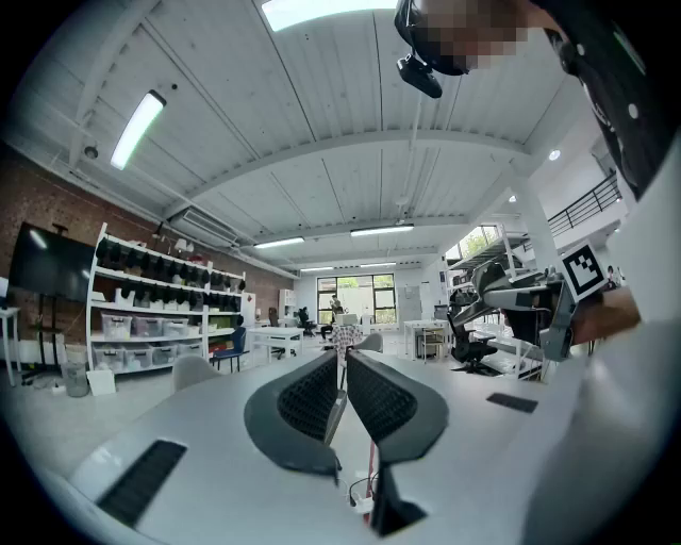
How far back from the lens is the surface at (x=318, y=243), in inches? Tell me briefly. The surface at (x=318, y=243) sits 173.1 inches from the camera.
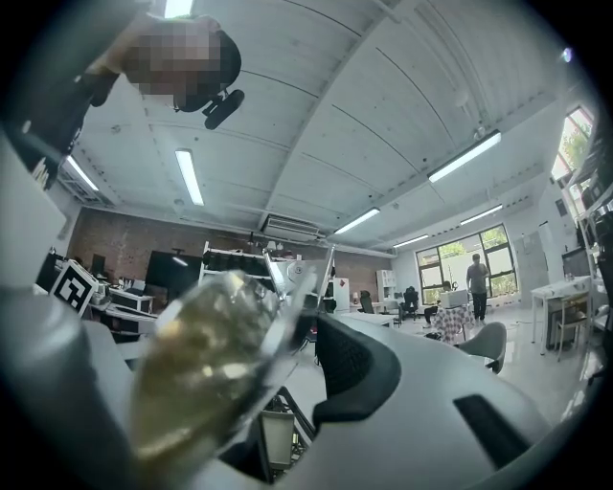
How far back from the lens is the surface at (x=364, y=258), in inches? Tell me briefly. The surface at (x=364, y=258) sits 200.5 inches from the camera.
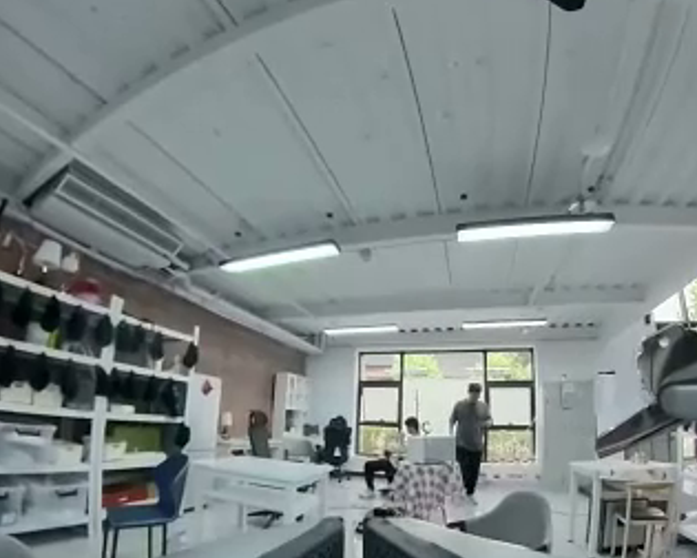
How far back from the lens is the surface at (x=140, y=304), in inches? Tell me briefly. The surface at (x=140, y=304) sits 136.7 inches from the camera.
